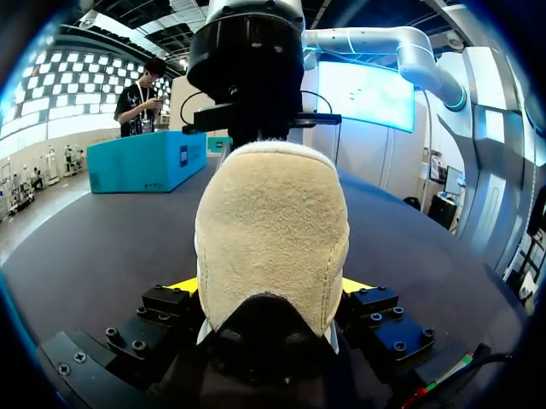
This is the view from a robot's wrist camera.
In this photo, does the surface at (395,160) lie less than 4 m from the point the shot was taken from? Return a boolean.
true
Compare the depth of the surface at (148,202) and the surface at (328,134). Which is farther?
surface at (328,134)
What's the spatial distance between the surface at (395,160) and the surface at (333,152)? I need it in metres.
1.02
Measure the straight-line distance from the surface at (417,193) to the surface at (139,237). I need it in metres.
3.30
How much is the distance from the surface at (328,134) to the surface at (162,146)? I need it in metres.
2.08
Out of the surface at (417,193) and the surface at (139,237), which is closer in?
surface at (139,237)
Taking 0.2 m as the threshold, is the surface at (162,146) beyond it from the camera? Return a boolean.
true
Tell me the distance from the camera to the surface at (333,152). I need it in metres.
2.07
